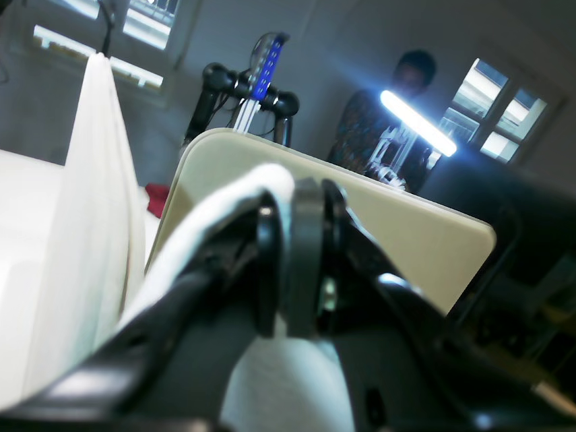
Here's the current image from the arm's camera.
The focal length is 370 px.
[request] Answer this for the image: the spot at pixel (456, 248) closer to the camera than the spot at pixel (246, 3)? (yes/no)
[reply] yes
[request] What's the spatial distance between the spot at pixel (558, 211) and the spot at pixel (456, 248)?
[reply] roughly 46.2 centimetres
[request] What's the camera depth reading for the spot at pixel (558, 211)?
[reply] roughly 100.3 centimetres
